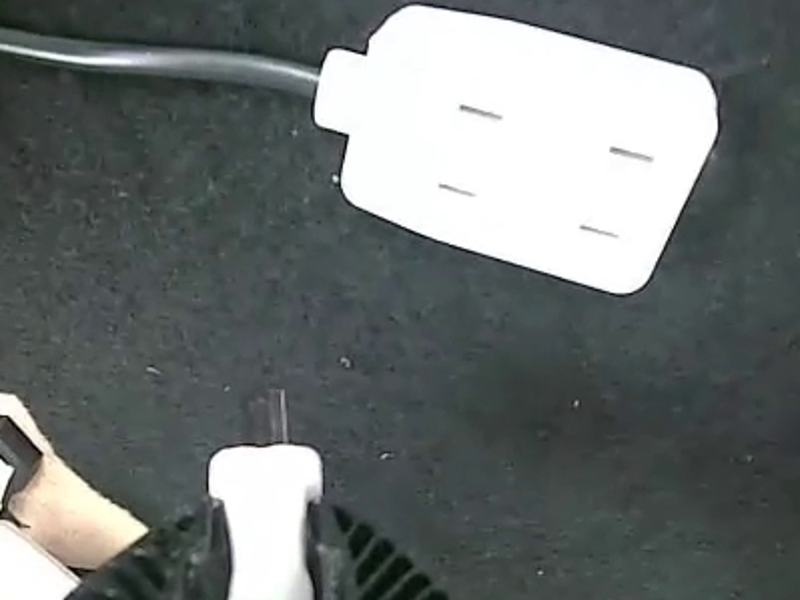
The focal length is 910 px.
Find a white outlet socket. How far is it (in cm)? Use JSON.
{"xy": [522, 141], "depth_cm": 13.6}
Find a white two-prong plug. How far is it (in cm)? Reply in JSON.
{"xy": [265, 590], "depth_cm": 12.9}
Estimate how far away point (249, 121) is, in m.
0.158
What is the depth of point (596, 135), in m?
0.134
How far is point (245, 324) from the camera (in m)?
0.182
